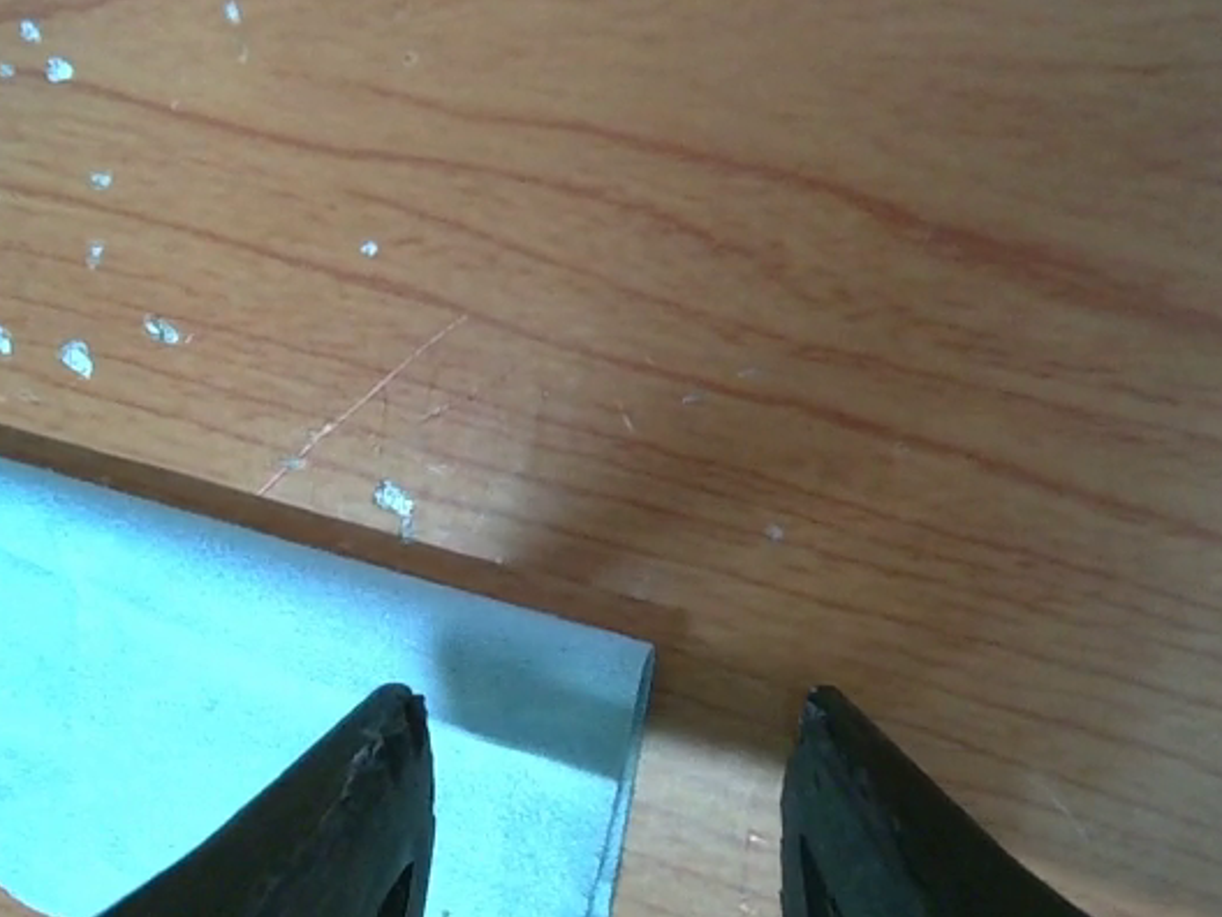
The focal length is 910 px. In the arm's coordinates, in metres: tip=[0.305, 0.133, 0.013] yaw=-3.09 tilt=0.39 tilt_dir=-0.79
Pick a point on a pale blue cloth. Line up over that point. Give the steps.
Pale blue cloth: pixel (93, 665)
Spot straight below the gripper: (618, 701)
Error right in the picture ≈ -0.073 m
Error up in the picture ≈ -0.005 m (as if seen from straight overhead; perspective puts the point's pixel above the landing spot)
Picture right, in the arm's axes = (cos(yaw), sin(yaw)) = (cos(-3.09), sin(-3.09)) = (-0.999, -0.052)
Picture up, in the arm's axes = (-sin(yaw), cos(yaw)) = (0.052, -0.999)
Move = error right × picture right + error up × picture up = -0.073 × (-0.999, -0.052) + (-0.005) × (0.052, -0.999) = (0.073, 0.009) m
New position = tip + move = (0.305, 0.133) + (0.073, 0.009) = (0.378, 0.142) m
Distance to move = √(0.073² + 0.009²) = 0.074 m
Already lined up (within 0.02 m)? 0.074 ≥ 0.02, so no
